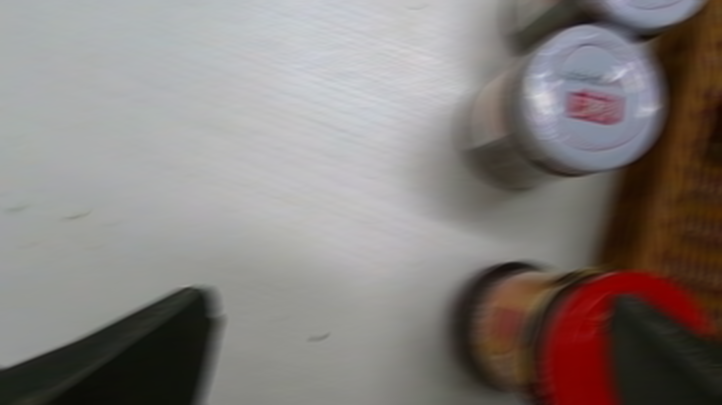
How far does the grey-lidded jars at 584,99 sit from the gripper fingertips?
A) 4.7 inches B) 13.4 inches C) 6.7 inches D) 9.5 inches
C
